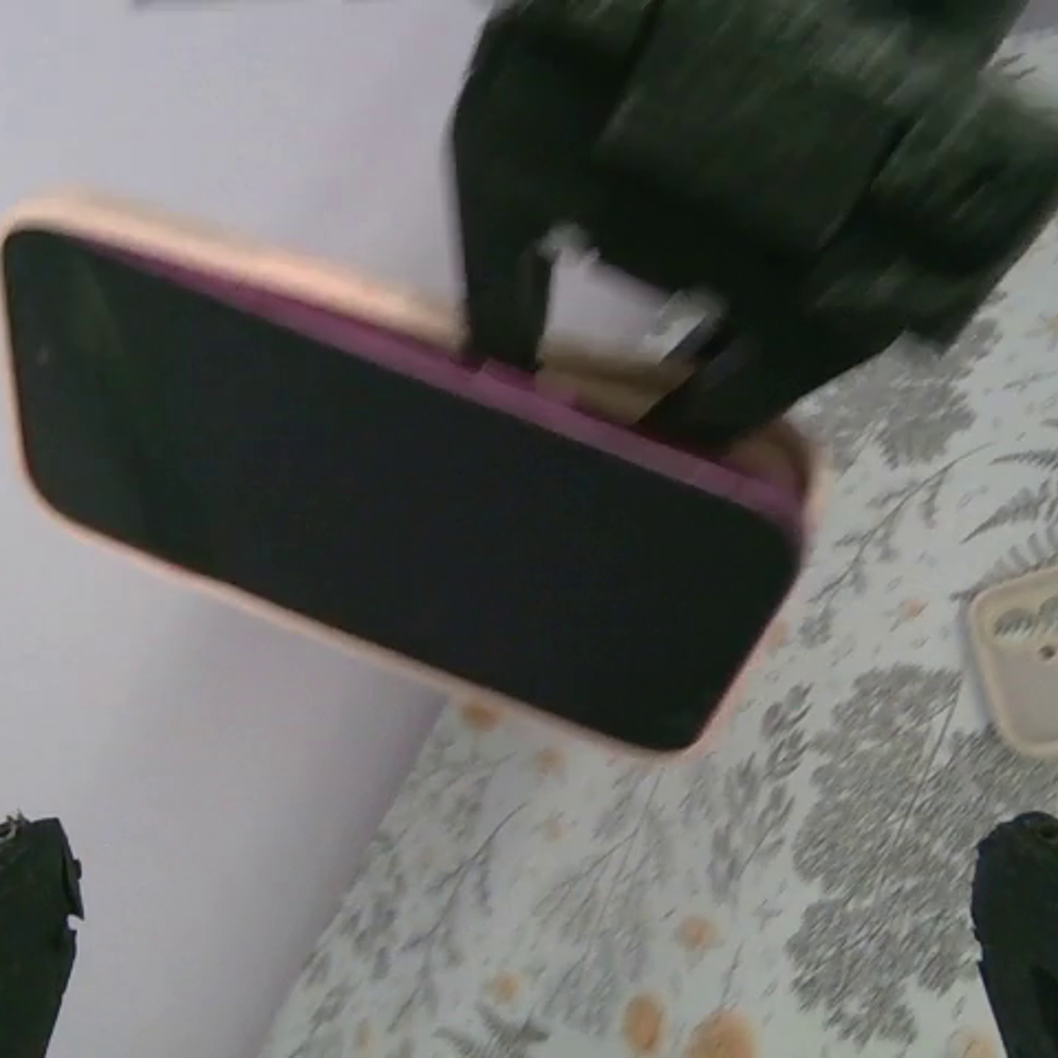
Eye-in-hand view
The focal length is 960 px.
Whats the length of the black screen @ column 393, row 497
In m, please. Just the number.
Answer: 0.144
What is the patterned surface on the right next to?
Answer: The patterned surface is next to a plain, pale surface on the left.
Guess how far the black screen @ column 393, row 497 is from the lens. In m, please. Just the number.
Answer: 0.170
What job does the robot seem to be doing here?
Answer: Handling a phone and its case
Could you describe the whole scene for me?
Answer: A dark gripper at the top holds the edge of a purple-sided phone with a dark screen, which sits partly in a pale pink or peach case. Behind it are a plain pale surface and a white one printed with grey leaves and orange flowers, with part of a cream-coloured object at the right edge. Two more dark gripper tips show in the lower corners, and the top of the picture is blurry.
